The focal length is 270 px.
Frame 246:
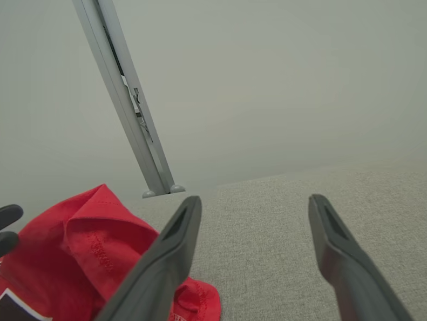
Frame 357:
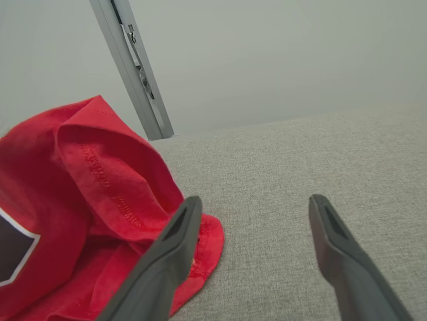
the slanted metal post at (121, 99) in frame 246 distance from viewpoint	670 mm
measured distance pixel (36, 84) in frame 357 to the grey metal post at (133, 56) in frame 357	247 mm
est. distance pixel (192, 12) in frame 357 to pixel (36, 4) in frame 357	317 mm
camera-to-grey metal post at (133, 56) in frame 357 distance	647 mm
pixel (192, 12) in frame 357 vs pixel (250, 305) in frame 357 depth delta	429 mm
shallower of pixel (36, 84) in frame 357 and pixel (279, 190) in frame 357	pixel (279, 190) in frame 357
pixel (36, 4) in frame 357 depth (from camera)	604 mm
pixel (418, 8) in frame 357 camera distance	506 mm
